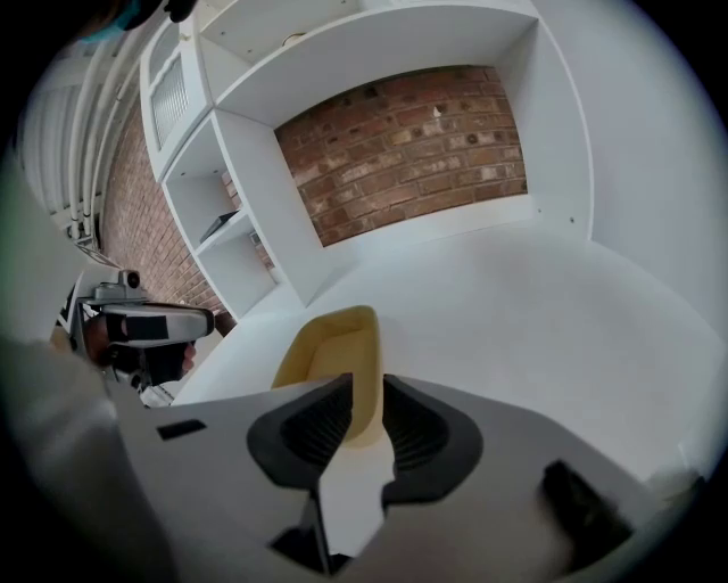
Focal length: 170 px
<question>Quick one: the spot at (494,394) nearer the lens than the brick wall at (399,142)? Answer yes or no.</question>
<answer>Yes.</answer>
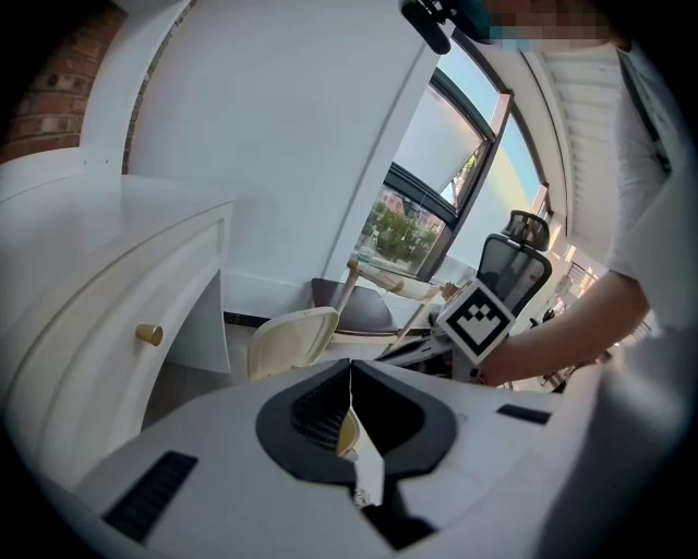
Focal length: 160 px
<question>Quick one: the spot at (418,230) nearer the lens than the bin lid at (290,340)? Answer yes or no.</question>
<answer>No.</answer>
